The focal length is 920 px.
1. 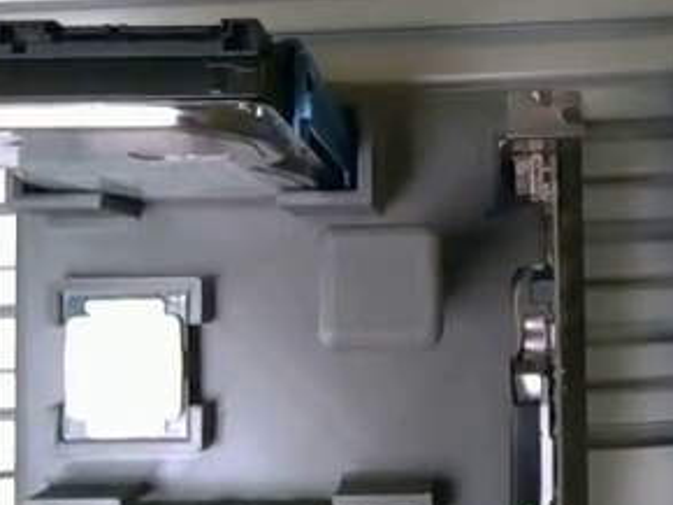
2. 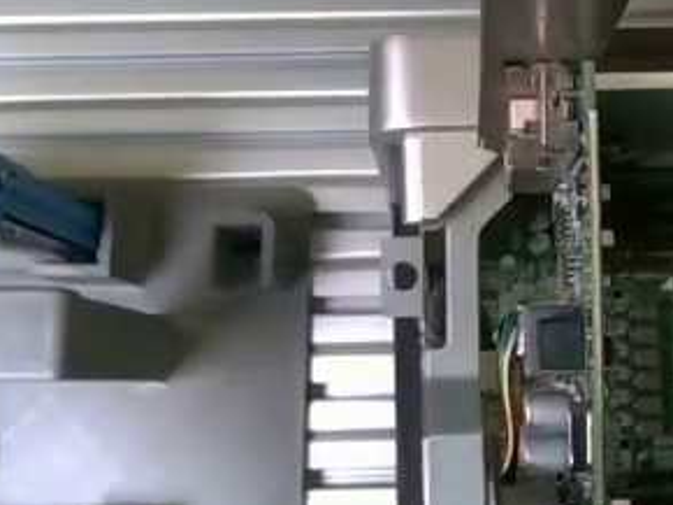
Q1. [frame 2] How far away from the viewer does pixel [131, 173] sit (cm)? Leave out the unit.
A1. 45.7

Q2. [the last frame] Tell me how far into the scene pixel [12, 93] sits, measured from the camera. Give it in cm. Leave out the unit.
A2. 47.0

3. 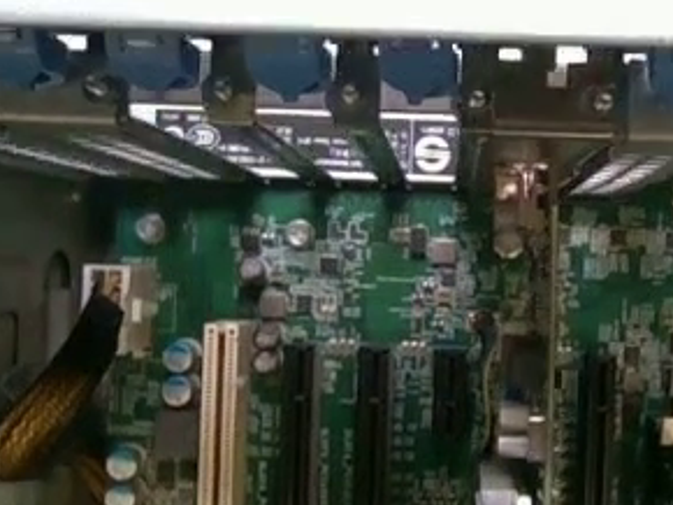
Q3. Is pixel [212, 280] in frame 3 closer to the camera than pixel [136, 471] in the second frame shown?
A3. Yes.

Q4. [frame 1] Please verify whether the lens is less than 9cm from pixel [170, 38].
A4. No.

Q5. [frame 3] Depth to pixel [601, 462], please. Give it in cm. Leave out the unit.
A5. 24.0

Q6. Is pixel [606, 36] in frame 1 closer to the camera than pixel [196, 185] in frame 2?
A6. Yes.

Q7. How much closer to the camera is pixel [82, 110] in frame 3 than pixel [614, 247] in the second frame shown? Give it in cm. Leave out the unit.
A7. 24.3

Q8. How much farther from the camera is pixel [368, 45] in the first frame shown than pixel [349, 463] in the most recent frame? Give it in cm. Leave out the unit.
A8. 10.7

